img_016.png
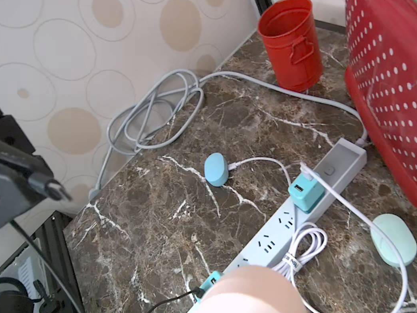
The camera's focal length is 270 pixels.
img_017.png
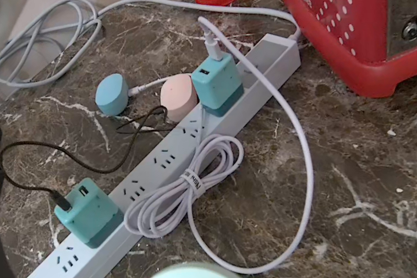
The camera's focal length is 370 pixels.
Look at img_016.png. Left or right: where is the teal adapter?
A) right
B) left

A

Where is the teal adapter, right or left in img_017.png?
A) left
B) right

A

